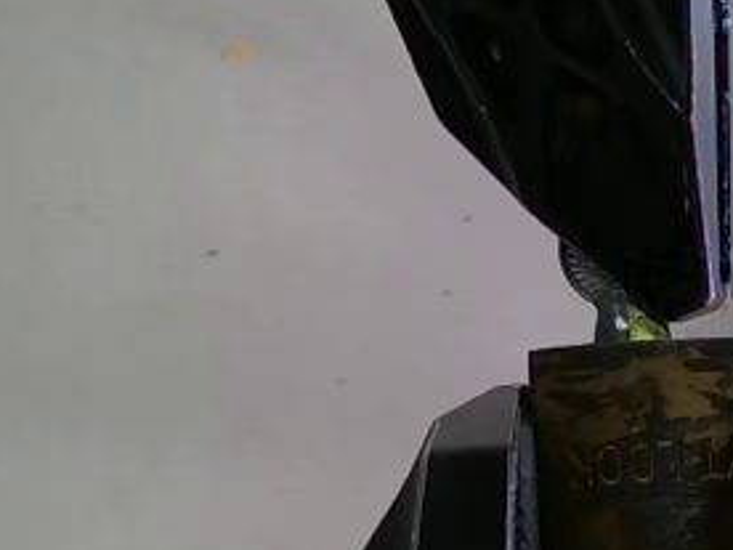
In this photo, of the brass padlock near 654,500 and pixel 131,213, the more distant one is pixel 131,213.
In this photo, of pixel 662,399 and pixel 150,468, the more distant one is pixel 150,468.
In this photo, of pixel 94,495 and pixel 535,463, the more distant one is pixel 94,495.
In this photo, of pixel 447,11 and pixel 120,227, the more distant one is pixel 120,227.
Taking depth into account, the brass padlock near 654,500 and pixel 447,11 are 0.050 m apart.
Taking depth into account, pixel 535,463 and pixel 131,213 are 0.118 m apart.
